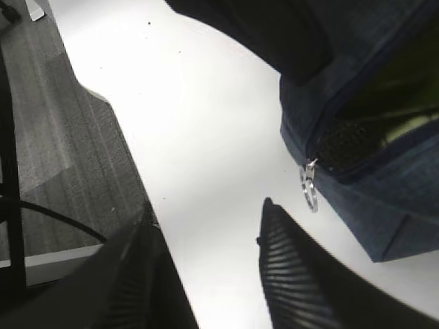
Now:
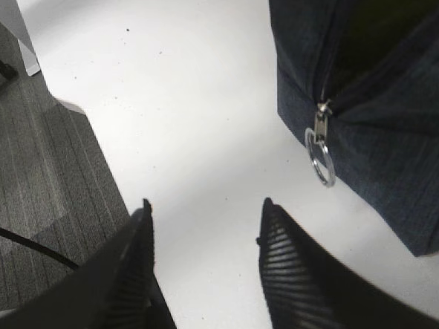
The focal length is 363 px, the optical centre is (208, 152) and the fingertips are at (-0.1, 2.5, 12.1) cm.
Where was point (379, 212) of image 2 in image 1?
[349, 229]
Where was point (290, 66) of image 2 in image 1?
[291, 128]
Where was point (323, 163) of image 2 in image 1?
[310, 193]
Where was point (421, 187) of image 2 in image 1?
[379, 221]
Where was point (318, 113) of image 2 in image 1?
[308, 165]
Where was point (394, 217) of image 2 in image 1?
[360, 235]
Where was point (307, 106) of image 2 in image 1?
[301, 155]
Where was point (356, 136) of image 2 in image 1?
[334, 183]
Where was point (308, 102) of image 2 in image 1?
[302, 154]
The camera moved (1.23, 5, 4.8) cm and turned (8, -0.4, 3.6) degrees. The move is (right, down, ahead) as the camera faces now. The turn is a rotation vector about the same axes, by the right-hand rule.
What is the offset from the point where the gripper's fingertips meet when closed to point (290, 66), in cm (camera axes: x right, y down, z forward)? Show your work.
In image 1: (291, 128)
Lens distortion: small
With the camera's turn undone = (291, 128) rotated by (-8, 0.4, -3.6) degrees = (294, 173)
Shift in y = 173 - 66 = 107 px
Pixels from centre = 173 - 152 = 21 px
Depth = (focal length * move down - pixels from centre * move ahead) / shift = (363 * 5 - 21 * 4.8) / 107 = (1815 - 100.8) / 107 = 1714.2 / 107 = 16.0 cm
Right of the camera = (x - centre x) * depth / focal length = (290 - 208) * 16.0 / 363 = 3.6 cm
Down from the camera = (y - centre y) * depth / focal length = (66 - 152) * 16.0 / 363 = -3.8 cm
Offset = (right, down, depth) - fingertips = (3.6, -3.8, 16.0) - (-0.1, 2.5, 12.1) = (3.7, -6.3, 3.9) cm
Between the fingers? no
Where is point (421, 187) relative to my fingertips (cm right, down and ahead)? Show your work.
In image 1: (379, 221)
Lens distortion: small
With the camera's turn undone = (379, 221) rotated by (-8, 0.4, -3.6) degrees = (394, 264)
Shift in y = 264 - 187 = 77 px
Pixels from centre = 264 - 152 = 112 px
Depth = (focal length * move down - pixels from centre * move ahead) / shift = (363 * 5 - 112 * 4.8) / 77 = (1815 - 537.6) / 77 = 1277.4 / 77 = 16.6 cm
Right of the camera = (x - centre x) * depth / focal length = (421 - 208) * 16.6 / 363 = 9.7 cm
Down from the camera = (y - centre y) * depth / focal length = (187 - 152) * 16.6 / 363 = 1.6 cm
Offset = (right, down, depth) - fingertips = (9.7, 1.6, 16.6) - (-0.1, 2.5, 12.1) = (9.8, -0.9, 4.5) cm
Between the fingers? no
